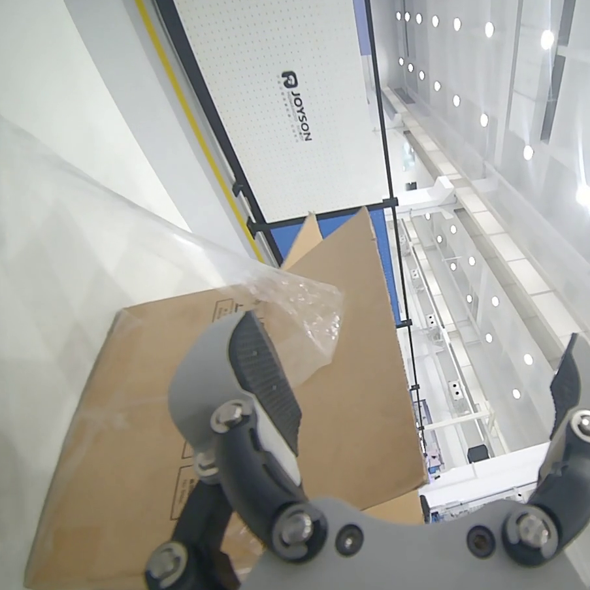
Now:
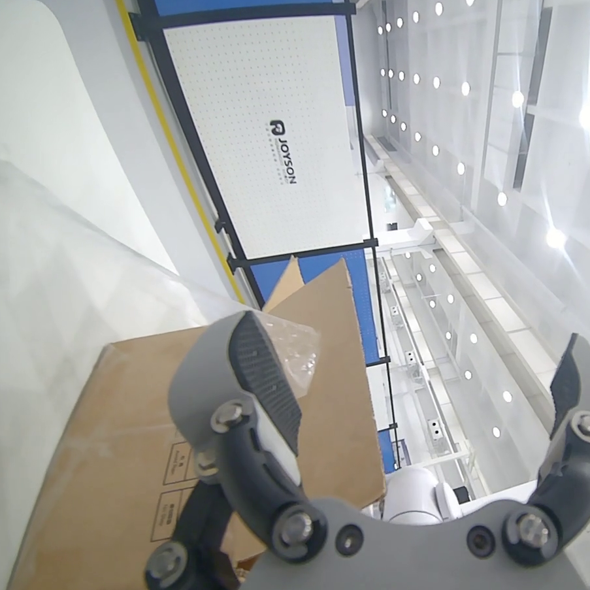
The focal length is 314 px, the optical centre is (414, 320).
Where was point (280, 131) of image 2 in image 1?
[293, 83]
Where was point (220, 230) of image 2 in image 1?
[238, 194]
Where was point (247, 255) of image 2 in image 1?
[267, 219]
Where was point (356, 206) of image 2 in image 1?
[374, 164]
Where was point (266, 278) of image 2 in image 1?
[284, 237]
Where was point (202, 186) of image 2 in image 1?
[216, 148]
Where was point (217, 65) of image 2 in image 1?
[223, 14]
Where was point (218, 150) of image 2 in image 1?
[229, 108]
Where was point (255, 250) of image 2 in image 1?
[273, 213]
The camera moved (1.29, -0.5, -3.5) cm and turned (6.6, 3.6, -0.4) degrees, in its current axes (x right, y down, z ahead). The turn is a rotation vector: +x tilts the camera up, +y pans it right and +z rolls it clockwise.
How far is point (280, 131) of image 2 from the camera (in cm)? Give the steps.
In image 1: (293, 83)
Lens distortion: too large to triangulate
Depth by eye: about 193.3 cm
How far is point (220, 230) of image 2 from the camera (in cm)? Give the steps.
In image 1: (238, 194)
Lens distortion: too large to triangulate
Depth by eye: about 221.3 cm
